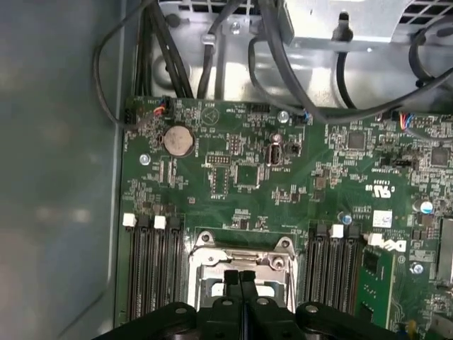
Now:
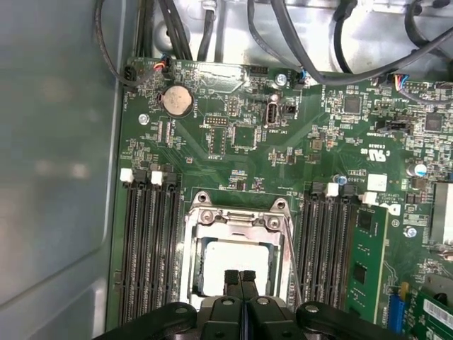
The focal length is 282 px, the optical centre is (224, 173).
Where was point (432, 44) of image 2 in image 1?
[438, 81]
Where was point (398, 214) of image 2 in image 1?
[404, 250]
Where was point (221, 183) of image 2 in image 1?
[225, 223]
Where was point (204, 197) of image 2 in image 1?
[207, 237]
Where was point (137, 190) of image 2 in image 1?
[140, 234]
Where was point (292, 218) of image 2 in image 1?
[297, 257]
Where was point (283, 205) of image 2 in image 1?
[287, 243]
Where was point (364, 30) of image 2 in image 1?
[367, 62]
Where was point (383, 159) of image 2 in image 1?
[389, 195]
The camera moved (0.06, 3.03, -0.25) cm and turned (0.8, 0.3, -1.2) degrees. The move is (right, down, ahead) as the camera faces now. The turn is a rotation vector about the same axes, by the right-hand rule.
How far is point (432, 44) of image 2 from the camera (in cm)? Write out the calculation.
Same point in image 1: (438, 81)
Lens distortion: small
Corrected for the turn = (438, 81) rotated by (-0.8, -0.3, 1.2) degrees = (437, 90)
Shift in y = 90 - 44 = 46 px
Pixels from centre = 90 - 173 = -83 px
Depth = (focal length × move down - pixels from centre × move ahead) / shift = (282 × 3.03 - (-83) × (-0.25)) / 46 = (854.46 - 20.75) / 46 = 833.71 / 46 = 18.1 cm
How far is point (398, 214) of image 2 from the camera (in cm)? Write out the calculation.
Same point in image 1: (404, 250)
Lens distortion: small
Corrected for the turn = (404, 250) rotated by (-0.8, -0.3, 1.2) degrees = (401, 258)
Shift in y = 258 - 214 = 44 px
Pixels from centre = 258 - 173 = 85 px
Depth = (focal length × move down - pixels from centre × move ahead) / shift = (282 × 3.03 - 85 × (-0.25)) / 44 = (854.46 - (-21.25)) / 44 = 875.71 / 44 = 19.9 cm
